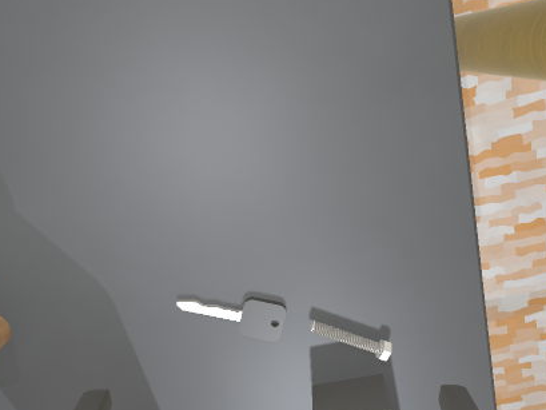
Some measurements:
[request] What is the distance between the point at (60, 112) and the bolt @ (354, 339), measured point to point? [centimetres] A rough figure will do.
[reply] 17 cm.
[request] Who is nearer to the camera, the point at (467, 88) or the key @ (248, 317)?
[reply] The key @ (248, 317).
[request] Could you estimate how far the point at (36, 389) is from the camera? [centimetres] A rough figure will do.
[reply] 25 cm.
[request] Any idea how far the point at (172, 50) is from the key @ (248, 317)? [centimetres] A rough figure will do.
[reply] 13 cm.
[request] How long would a straight line from the point at (263, 203) to the point at (467, 88) be? [centimetres] A rough figure will do.
[reply] 83 cm.
[request] Compute the norm of the vector from the point at (58, 39) to the point at (36, 389). [centimetres] A rough figure will do.
[reply] 19 cm.
[request] distance camera the point at (172, 50)
[centimetres] A rough figure will do.
[reply] 20 cm.
[request] Can you tell how far the bolt @ (354, 339) is from the camera? [centimetres] A rough figure will do.
[reply] 23 cm.
